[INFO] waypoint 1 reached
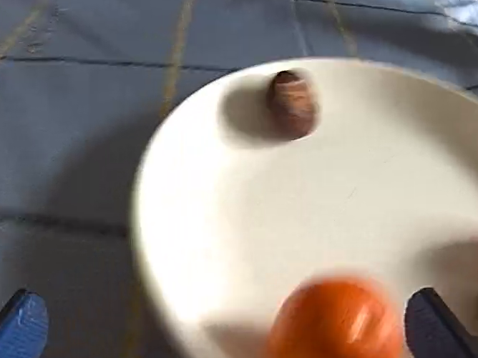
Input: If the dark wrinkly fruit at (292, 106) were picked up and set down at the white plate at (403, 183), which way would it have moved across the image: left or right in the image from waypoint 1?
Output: Right
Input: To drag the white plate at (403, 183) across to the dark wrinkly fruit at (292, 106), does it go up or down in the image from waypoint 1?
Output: Up
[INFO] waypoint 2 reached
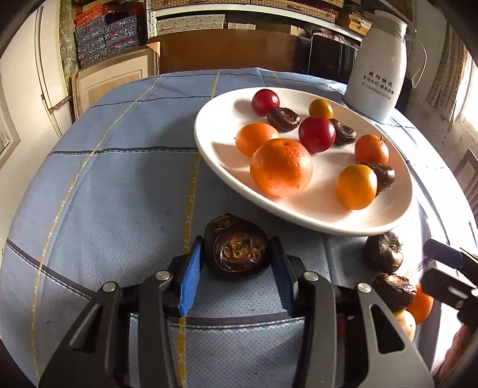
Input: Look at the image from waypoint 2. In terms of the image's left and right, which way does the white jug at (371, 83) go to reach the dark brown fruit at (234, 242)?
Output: Left
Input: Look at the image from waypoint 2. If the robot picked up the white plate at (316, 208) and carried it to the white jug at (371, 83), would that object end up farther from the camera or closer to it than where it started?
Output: Farther
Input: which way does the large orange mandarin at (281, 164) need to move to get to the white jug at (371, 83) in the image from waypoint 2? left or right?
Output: Right
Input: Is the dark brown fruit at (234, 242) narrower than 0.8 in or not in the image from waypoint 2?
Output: No
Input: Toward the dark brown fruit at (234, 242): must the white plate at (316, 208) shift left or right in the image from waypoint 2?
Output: Left
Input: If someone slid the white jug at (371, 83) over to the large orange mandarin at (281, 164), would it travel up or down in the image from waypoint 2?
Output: Down
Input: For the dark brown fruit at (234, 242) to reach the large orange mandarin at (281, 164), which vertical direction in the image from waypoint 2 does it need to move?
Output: Up
